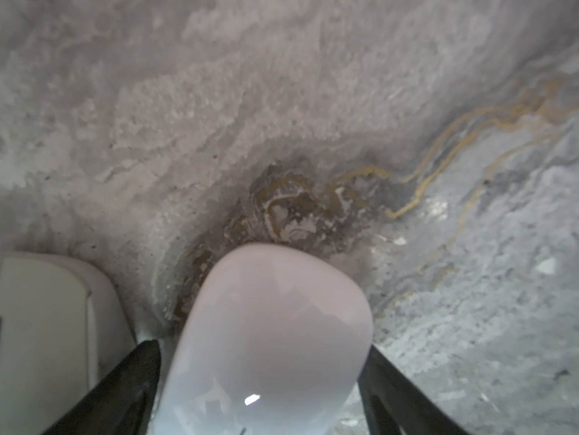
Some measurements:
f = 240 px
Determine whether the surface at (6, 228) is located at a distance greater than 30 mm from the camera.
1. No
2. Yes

2

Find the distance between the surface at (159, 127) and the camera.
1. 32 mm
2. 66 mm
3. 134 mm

2

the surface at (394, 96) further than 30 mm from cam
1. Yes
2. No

1

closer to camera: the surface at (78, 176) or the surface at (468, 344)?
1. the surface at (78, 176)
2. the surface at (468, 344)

1

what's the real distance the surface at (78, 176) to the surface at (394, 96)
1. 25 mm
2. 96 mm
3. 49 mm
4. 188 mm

2

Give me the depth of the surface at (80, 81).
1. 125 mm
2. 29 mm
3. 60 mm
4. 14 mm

3

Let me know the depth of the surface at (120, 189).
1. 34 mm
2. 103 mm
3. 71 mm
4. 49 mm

3

